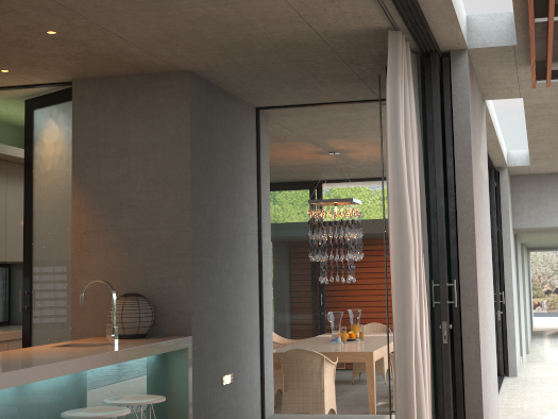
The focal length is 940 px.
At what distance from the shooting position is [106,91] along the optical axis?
24.7 feet

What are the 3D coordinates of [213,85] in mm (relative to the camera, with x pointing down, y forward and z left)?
(-1039, 7870, 550)

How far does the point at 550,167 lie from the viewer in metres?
15.0

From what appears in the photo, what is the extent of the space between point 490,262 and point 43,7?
15.4ft

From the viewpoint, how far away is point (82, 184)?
297 inches

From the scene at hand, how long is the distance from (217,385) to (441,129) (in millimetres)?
2757

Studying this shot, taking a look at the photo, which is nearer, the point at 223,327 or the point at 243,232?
the point at 223,327

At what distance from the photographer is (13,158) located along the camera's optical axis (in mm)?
8916

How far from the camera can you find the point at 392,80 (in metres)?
6.13

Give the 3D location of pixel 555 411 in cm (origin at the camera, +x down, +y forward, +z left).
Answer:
(235, 1093, -323)

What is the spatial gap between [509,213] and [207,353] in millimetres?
8446

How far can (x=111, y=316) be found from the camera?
706 cm

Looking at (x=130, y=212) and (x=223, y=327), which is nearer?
(x=130, y=212)

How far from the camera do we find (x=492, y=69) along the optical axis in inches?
295

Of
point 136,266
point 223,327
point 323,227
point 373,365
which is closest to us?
point 136,266

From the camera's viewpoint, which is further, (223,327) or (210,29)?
(223,327)

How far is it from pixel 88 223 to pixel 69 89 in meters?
1.21

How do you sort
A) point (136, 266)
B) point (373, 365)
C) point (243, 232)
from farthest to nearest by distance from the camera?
point (373, 365) > point (243, 232) > point (136, 266)

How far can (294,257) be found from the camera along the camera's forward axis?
1635 centimetres

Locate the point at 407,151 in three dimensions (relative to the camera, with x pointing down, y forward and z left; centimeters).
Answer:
(-39, 630, -87)

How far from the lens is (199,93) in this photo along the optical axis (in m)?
7.54

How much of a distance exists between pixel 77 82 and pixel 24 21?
5.61ft

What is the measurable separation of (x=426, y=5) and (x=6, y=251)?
5.07 meters
